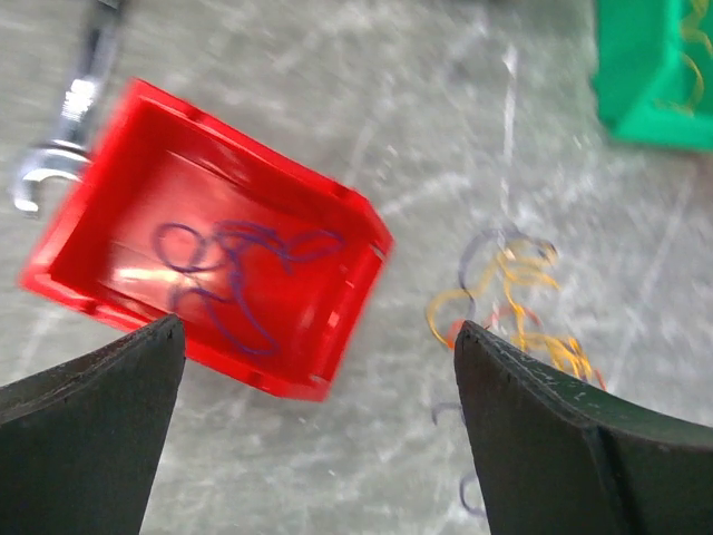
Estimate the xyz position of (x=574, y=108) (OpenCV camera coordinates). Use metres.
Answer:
(0.189, -0.138, 0.424)

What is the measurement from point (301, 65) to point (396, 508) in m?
0.335

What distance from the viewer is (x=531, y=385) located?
0.305 ft

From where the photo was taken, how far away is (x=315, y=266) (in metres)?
0.343

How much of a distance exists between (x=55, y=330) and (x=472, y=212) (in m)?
0.309

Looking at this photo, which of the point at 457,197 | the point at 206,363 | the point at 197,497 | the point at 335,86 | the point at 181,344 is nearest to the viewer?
the point at 181,344

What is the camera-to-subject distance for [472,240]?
38.6 cm

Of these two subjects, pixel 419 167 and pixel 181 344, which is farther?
pixel 419 167

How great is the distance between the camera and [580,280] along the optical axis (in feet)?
1.367

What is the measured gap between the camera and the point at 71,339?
29.6cm

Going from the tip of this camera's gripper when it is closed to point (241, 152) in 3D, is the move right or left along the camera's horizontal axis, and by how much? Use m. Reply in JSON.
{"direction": "left", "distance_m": 0.051}

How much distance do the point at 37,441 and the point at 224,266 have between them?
25.5 centimetres

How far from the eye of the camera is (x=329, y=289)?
340 mm

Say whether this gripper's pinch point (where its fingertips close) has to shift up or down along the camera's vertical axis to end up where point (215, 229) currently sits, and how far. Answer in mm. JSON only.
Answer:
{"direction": "up", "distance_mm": 44}

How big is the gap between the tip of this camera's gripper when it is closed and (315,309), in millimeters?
193

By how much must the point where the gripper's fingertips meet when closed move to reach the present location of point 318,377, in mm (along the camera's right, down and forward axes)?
(-13, 50, 151)

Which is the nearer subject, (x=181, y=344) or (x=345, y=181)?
(x=181, y=344)

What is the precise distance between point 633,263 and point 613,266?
0.023 metres

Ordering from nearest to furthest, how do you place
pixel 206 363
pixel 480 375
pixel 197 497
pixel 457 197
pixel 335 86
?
1. pixel 480 375
2. pixel 206 363
3. pixel 197 497
4. pixel 335 86
5. pixel 457 197

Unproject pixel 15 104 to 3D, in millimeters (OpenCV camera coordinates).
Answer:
(-214, -102, 291)

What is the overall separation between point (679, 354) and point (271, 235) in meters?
0.386

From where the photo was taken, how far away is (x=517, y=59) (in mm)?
408

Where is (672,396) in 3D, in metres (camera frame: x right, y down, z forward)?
(0.287, 0.117, 0.442)

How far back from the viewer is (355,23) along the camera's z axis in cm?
36.5

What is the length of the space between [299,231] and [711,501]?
30.3 cm

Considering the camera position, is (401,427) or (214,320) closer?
(214,320)

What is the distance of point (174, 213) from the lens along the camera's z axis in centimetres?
31.6
